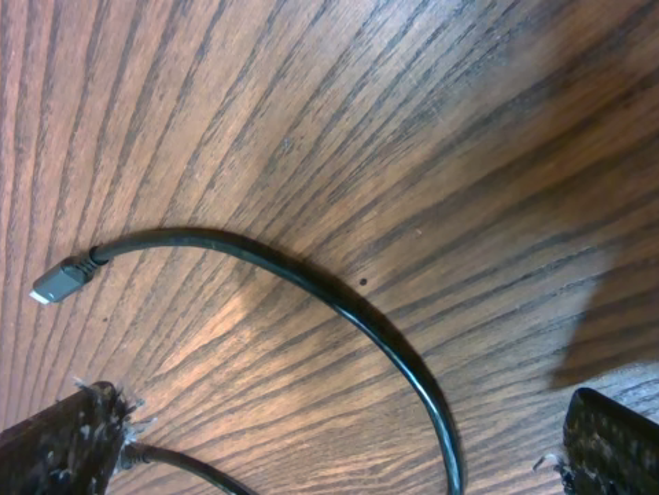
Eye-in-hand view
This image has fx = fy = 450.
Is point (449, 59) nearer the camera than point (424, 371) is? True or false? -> true
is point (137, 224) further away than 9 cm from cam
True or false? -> true
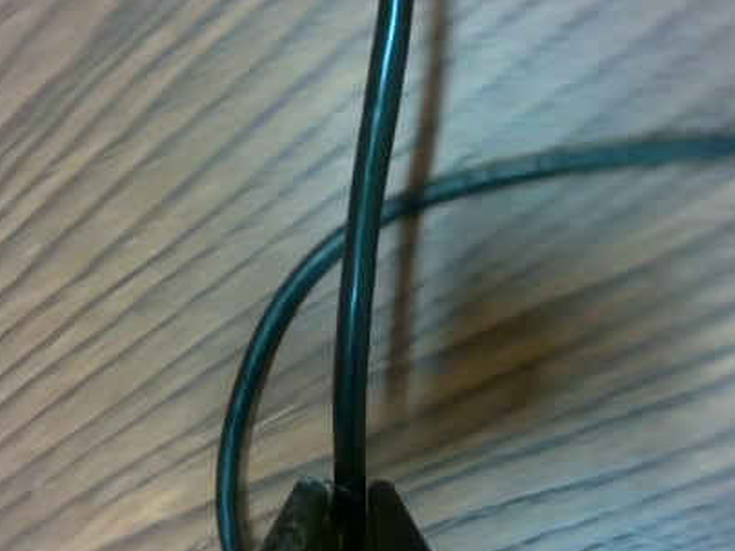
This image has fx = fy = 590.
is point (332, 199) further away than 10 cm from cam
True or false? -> true
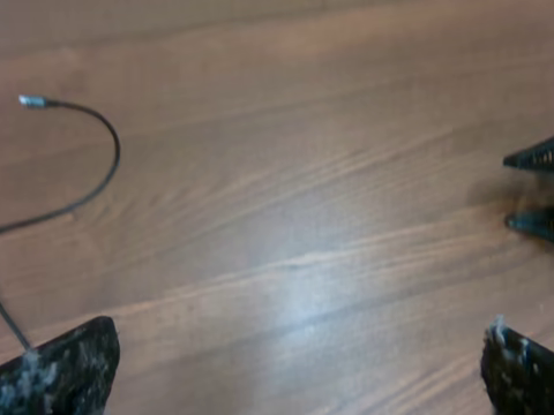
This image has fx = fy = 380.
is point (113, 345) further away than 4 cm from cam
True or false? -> true
